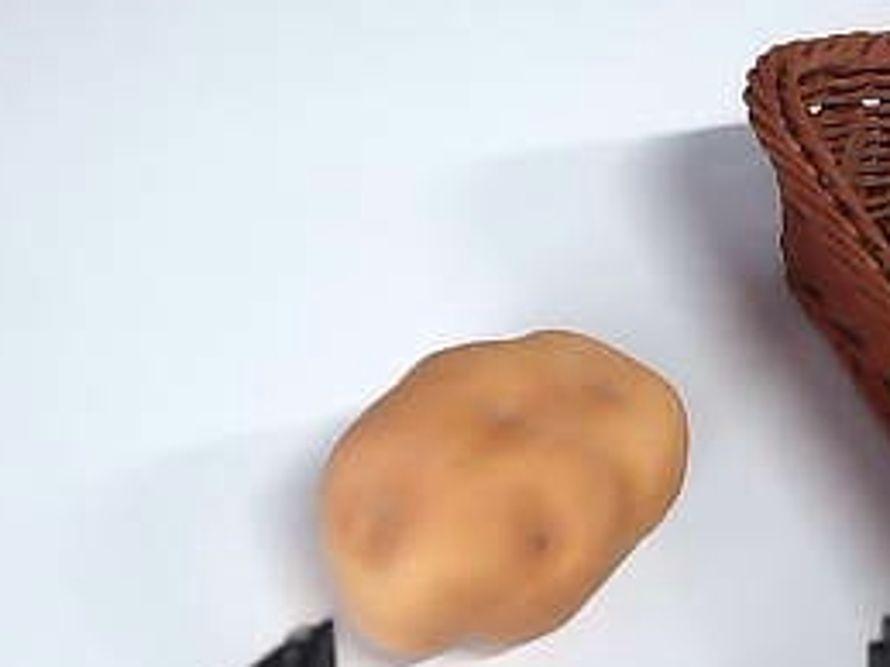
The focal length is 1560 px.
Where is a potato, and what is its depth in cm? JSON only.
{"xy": [506, 493], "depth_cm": 33.0}
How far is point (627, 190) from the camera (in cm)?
49.6
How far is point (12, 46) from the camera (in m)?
0.45
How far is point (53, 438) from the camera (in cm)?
37.2
